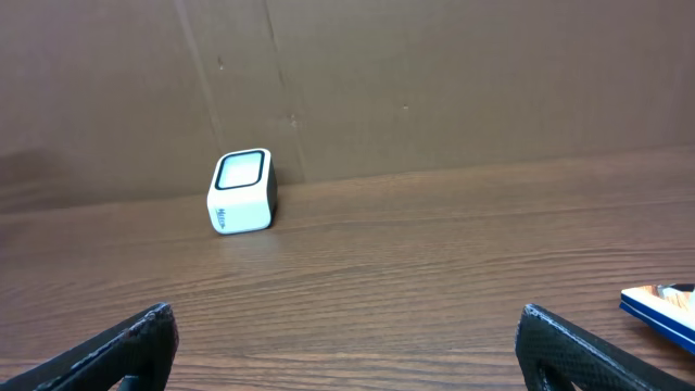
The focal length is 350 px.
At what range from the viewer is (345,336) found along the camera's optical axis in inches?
12.69

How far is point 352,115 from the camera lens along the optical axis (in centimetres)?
59.6

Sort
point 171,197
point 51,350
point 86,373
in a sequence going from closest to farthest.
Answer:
point 86,373, point 51,350, point 171,197

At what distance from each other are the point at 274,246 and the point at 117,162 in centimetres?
43.2

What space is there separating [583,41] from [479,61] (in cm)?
14.6

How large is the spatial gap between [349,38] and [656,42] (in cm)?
44.2

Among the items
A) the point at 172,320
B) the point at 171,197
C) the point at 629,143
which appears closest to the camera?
the point at 172,320

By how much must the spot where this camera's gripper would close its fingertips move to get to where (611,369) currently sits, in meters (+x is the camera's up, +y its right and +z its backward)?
(0.004, 0.048, 0.033)

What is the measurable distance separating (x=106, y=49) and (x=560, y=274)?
0.743 metres

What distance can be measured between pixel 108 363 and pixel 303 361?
0.260m

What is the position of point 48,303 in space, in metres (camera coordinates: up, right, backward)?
(-0.139, -0.375, -0.441)

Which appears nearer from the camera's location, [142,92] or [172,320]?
[172,320]

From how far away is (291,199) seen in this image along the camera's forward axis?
0.602 m

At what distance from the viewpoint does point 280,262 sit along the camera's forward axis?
441 millimetres

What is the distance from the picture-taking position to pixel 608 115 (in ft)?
1.805

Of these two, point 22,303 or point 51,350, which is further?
point 22,303

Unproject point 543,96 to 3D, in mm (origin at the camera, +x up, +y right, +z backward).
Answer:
(153, 312, -548)

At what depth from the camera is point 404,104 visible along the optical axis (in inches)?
22.81

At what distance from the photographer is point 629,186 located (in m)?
0.473

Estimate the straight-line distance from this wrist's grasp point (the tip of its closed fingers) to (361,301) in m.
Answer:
0.274

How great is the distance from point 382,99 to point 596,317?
41.3 centimetres

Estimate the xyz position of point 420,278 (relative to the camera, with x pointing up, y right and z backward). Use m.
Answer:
(-0.090, 0.081, -0.374)

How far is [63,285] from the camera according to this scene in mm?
475

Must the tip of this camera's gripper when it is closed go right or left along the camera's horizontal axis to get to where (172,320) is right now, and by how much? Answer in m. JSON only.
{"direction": "left", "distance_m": 0.047}

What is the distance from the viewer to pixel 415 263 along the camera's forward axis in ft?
1.313

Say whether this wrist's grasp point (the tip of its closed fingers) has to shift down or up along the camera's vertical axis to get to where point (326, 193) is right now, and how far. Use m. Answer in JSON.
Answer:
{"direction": "up", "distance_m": 0.035}

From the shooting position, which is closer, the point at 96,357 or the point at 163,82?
the point at 96,357
